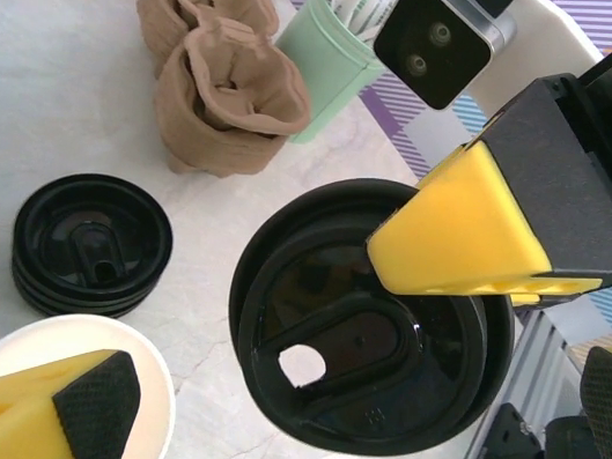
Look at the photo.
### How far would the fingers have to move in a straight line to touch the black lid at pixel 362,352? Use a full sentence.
The straight-line distance between the gripper tips and the black lid at pixel 362,352 is 4.0 centimetres.

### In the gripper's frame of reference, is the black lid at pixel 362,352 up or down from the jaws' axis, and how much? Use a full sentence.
The up/down move of the end effector in its own frame that lines it up with the black lid at pixel 362,352 is 2.5 centimetres down.

